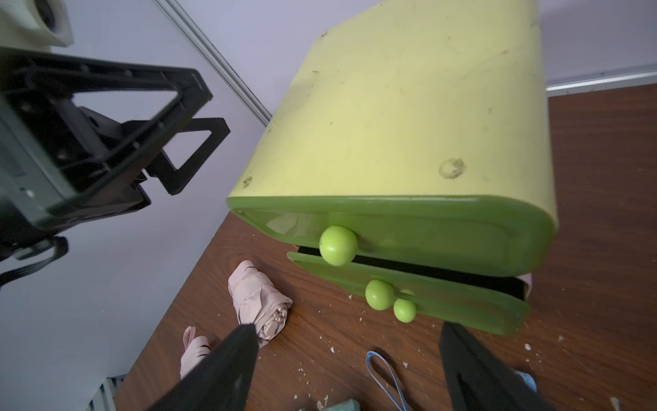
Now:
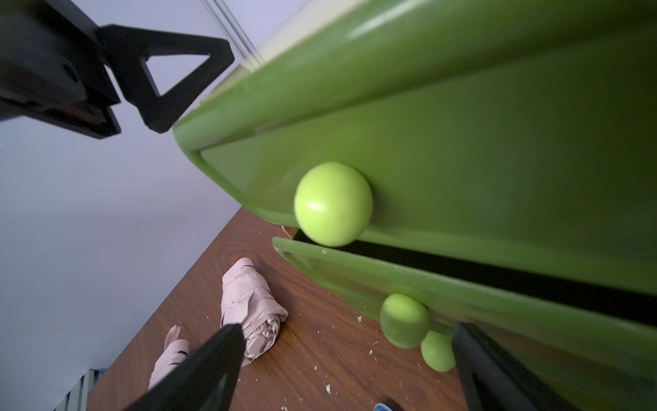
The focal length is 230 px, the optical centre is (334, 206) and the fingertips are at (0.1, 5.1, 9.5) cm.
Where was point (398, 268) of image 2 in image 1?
[374, 268]
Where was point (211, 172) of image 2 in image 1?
[249, 219]
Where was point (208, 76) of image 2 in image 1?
[211, 148]
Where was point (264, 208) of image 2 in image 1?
[284, 236]
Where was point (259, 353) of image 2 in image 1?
[274, 334]
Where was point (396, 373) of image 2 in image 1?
[379, 330]
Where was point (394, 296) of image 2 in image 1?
[372, 281]
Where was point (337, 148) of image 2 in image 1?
[338, 221]
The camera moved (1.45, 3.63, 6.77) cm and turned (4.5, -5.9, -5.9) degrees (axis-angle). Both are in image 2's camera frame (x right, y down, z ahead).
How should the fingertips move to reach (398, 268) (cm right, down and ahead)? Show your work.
Match in image 1: (374, 268)
Lens distortion: small, but non-square pixels can throw off triangulation
Depth by eye ~ 9.2 cm
Right of the camera ~ 2.5 cm
Down from the camera ~ 2.3 cm
From the fingertips = (right, down, depth) - fingertips = (2.5, 2.3, 9.2) - (0.1, 5.1, 9.5) = (2.4, -2.8, -0.3) cm
Between the fingers? no
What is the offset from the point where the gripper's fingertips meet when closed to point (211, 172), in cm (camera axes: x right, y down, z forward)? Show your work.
Match in image 1: (249, 219)
Lens distortion: small
Corrected for the turn = (249, 219) rotated by (-4.5, 5.9, 5.9) degrees = (273, 229)
Parallax in x = 273 - 211 = 62 px
Pixels from centre = 273 - 334 = -61 px
Depth = (focal length * move right - pixels from centre * move ahead) / parallax = (230 * 1.45 - (-61) * 6.77) / 62 = (333.5 - (-412.97)) / 62 = 746.47 / 62 = 12.0 cm
Right of the camera = (x - centre x) * depth / focal length = (211 - 334) * 12.0 / 230 = -6.4 cm
Down from the camera = (y - centre y) * depth / focal length = (172 - 206) * 12.0 / 230 = -1.8 cm
From the fingertips = (right, down, depth) - fingertips = (-6.4, -1.8, 12.0) - (0.1, 5.1, 9.5) = (-6.5, -6.9, 2.5) cm
Between the fingers? no
